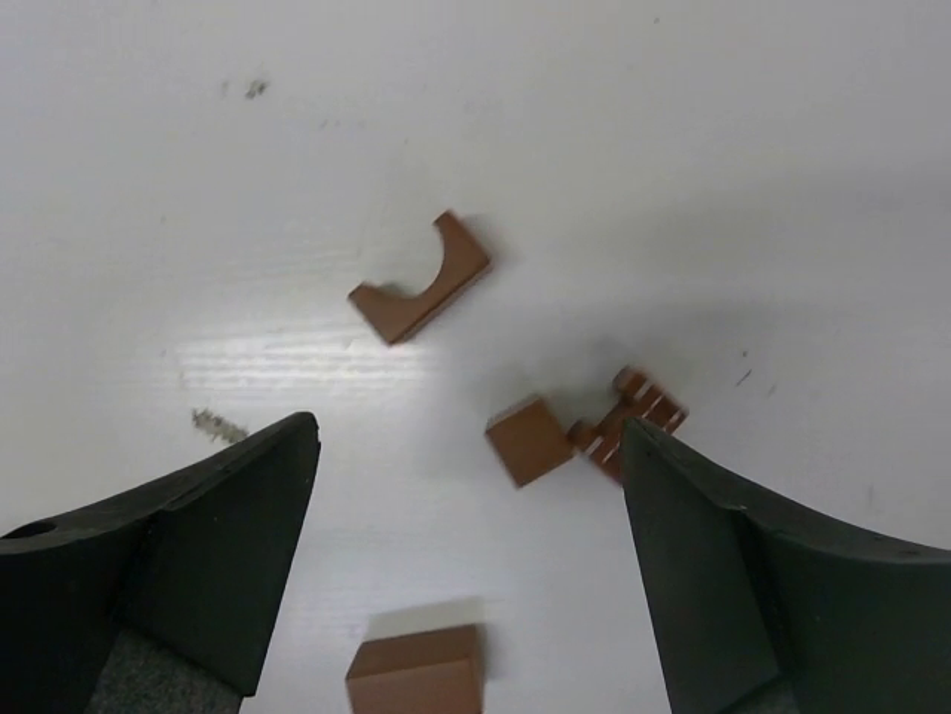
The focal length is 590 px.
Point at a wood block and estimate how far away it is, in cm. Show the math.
Location: (427, 673)
Edges: (349, 669), (483, 669)
Size in pixels = 483 − 349 = 134 px
Real size ≈ 6.3 cm
Depth = focal length × real size ÷ size in pixels = 590 × 6.3 ÷ 134 = 27.7 cm
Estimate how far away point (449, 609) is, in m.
0.290
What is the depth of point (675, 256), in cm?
27.6
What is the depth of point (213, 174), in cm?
28.3
